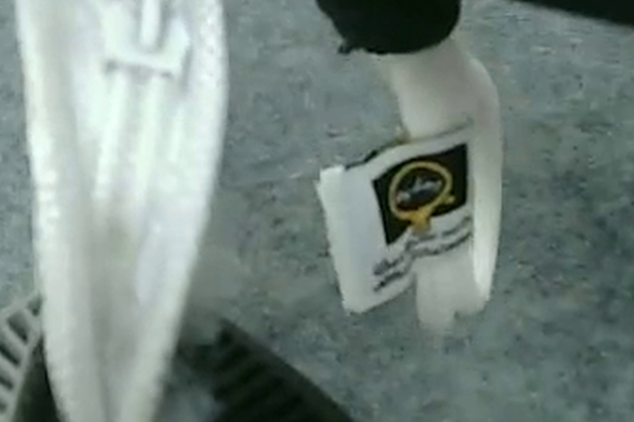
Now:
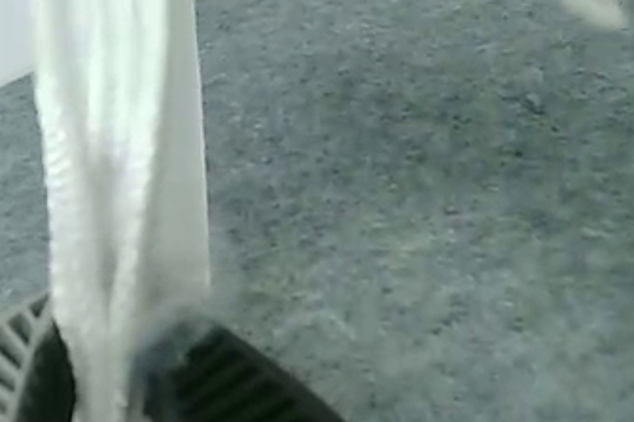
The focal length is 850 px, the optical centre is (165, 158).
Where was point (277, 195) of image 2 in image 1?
hidden
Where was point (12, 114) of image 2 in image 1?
out of view
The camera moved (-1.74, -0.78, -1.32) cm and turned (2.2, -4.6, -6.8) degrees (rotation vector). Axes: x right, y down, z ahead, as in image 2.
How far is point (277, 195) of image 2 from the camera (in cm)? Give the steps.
Match in image 1: hidden, so can't triangulate
Depth: about 34.2 cm
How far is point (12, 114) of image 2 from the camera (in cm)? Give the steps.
Match in image 1: out of view, so can't triangulate
Depth: about 42.5 cm
